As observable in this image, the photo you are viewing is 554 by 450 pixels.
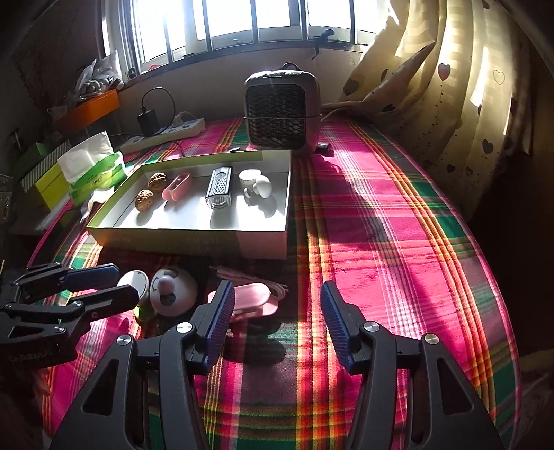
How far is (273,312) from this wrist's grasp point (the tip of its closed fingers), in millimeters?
24

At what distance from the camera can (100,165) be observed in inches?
12.16

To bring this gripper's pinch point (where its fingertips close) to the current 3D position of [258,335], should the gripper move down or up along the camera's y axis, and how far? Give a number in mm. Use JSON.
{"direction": "down", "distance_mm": 36}

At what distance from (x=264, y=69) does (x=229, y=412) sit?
26.84 inches

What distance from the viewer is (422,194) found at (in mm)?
235

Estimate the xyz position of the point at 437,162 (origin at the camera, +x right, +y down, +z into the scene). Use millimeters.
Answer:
(519, -224, 507)

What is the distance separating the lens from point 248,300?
0.437ft

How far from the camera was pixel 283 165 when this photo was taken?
271 millimetres

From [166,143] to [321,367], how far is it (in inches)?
20.97

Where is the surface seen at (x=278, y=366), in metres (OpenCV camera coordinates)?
(0.002, 0.089, 0.121)

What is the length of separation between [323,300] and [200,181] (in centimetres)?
24.3

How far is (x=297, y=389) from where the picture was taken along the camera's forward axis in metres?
0.109

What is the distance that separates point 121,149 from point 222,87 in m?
0.342

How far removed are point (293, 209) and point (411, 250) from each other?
0.429 feet

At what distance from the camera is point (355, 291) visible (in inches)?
6.09

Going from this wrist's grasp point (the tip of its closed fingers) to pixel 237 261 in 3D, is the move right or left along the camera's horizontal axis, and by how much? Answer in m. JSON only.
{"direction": "left", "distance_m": 0.034}

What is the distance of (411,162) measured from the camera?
0.298 m

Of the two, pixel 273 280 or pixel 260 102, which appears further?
pixel 260 102

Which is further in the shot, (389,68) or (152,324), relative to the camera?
(389,68)

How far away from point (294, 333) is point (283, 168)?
8.12 inches

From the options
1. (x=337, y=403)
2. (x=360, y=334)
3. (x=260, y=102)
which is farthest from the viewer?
(x=260, y=102)

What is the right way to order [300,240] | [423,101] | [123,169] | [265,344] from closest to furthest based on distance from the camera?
1. [265,344]
2. [300,240]
3. [123,169]
4. [423,101]

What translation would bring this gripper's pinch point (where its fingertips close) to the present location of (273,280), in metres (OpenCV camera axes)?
(-0.003, 0.003, 0.040)

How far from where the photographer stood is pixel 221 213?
23.0 cm

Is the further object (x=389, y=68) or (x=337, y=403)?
(x=389, y=68)

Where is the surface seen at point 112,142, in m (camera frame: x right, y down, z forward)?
(-0.563, -0.310, 0.532)

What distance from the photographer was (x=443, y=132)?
0.436m
